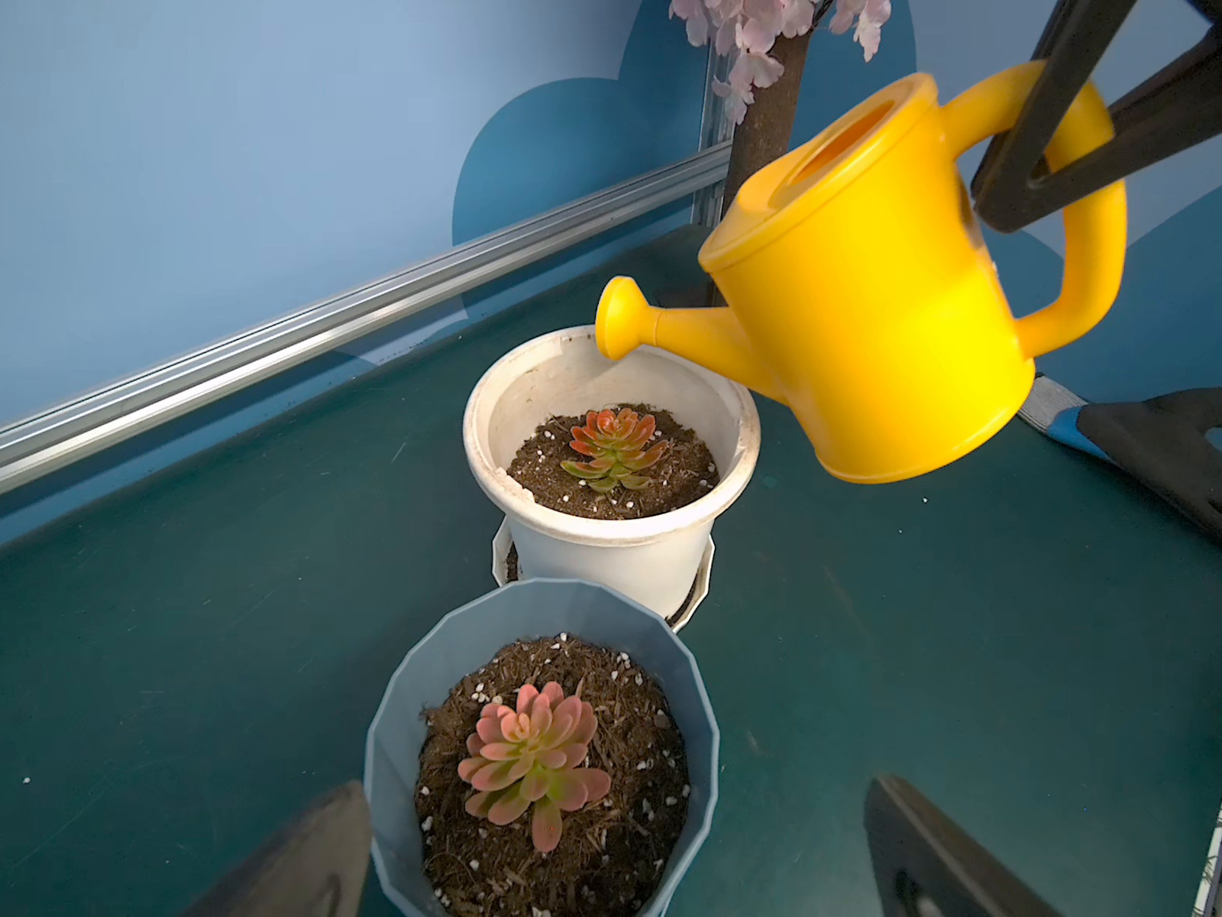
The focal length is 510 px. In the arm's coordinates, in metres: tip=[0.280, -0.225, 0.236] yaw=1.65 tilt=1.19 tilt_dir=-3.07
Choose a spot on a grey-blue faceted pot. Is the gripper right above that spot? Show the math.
Grey-blue faceted pot: at (401, 714)
Where the gripper would land: (613, 880)
Offset right in the picture ≈ -0.090 m
Offset up in the picture ≈ 0.052 m
Picture right, in the arm's axes = (cos(yaw), sin(yaw)) = (cos(1.65), sin(1.65)) = (-0.079, 0.997)
Picture up, in the arm's axes = (-sin(yaw), cos(yaw)) = (-0.997, -0.079)
Move = offset right * picture right + offset up * picture up = -0.090 * (-0.079, 0.997) + 0.052 * (-0.997, -0.079) = (-0.045, -0.094) m
Target = tip + move = (0.280, -0.225) + (-0.045, -0.094) = (0.235, -0.319) m
Distance to move = sqrt((-0.045)^2 + (-0.094)^2) = 0.104 m
Lined up (within 0.02 m)? 0.104 >= 0.02, so no
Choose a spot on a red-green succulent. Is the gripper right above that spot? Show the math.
Red-green succulent: at (612, 448)
Where the gripper would land: (613, 880)
Offset right in the picture ≈ -0.001 m
Offset up in the picture ≈ 0.197 m
Picture right, in the arm's axes = (cos(yaw), sin(yaw)) = (cos(1.65), sin(1.65)) = (-0.079, 0.997)
Picture up, in the arm's axes = (-sin(yaw), cos(yaw)) = (-0.997, -0.079)
Move = offset right * picture right + offset up * picture up = -0.001 * (-0.079, 0.997) + 0.197 * (-0.997, -0.079) = (-0.196, -0.017) m
Target = tip + move = (0.280, -0.225) + (-0.196, -0.017) = (0.084, -0.242) m
Distance to move = sqrt((-0.196)^2 + (-0.017)^2) = 0.197 m
Lined up (within 0.02 m)? 0.197 >= 0.02, so no
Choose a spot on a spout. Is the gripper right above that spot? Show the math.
Spout: at (622, 316)
Where the gripper would land: (613, 880)
Offset right in the picture ≈ 0.004 m
Offset up in the picture ≈ 0.215 m
Picture right, in the arm's axes = (cos(yaw), sin(yaw)) = (cos(1.65), sin(1.65)) = (-0.079, 0.997)
Picture up, in the arm's axes = (-sin(yaw), cos(yaw)) = (-0.997, -0.079)
Move = offset right * picture right + offset up * picture up = 0.004 * (-0.079, 0.997) + 0.215 * (-0.997, -0.079) = (-0.215, -0.013) m
Target = tip + move = (0.280, -0.225) + (-0.215, -0.013) = (0.065, -0.238) m
Distance to move = sqrt((-0.215)^2 + (-0.013)^2) = 0.215 m
Lined up (within 0.02 m)? 0.215 >= 0.02, so no
